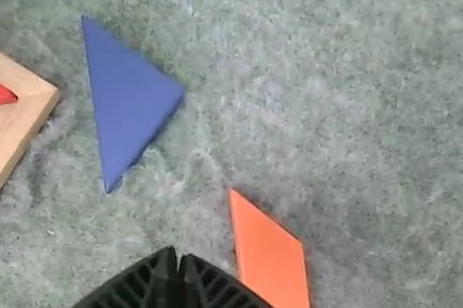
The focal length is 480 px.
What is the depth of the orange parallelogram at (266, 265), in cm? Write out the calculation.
Actual size ≈ 2.6 cm
Edge pixels: (238, 269), (305, 261)
Size in the image = √((305 − 238)² + (269 − 261)²) = 67 px
Depth = focal length × actual size / size in the image = 480 × 2.6 / 67 = 18.6 cm
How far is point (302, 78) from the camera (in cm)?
19.6
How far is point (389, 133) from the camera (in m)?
0.198
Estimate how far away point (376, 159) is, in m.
0.197
